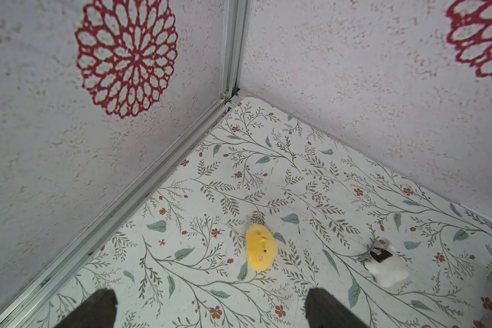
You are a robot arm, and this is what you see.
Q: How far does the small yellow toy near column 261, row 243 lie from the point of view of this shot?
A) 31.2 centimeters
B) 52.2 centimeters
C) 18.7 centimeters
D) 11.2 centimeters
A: A
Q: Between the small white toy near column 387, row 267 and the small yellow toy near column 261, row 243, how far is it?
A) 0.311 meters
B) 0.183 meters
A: B
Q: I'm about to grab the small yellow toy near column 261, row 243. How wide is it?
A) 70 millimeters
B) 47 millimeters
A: B
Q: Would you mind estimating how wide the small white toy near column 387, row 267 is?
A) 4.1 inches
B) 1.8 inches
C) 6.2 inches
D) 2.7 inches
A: B
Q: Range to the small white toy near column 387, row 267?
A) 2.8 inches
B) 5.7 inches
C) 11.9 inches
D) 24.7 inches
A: C
